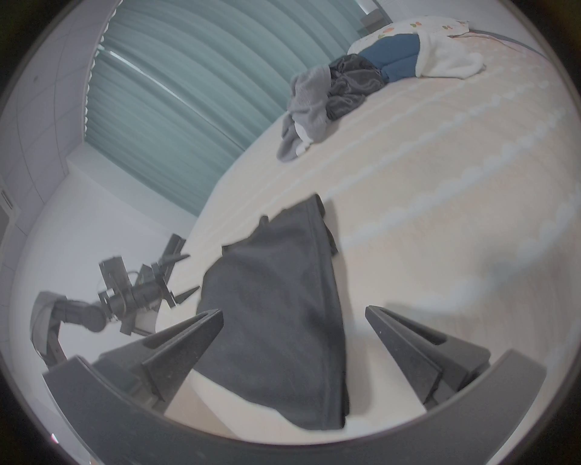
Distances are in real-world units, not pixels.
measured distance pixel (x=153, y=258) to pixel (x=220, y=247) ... 2.610 m
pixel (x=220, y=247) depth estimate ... 0.405 m
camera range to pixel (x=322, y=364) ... 0.094 m
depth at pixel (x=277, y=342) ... 0.131 m
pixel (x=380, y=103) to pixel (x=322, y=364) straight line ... 0.385 m
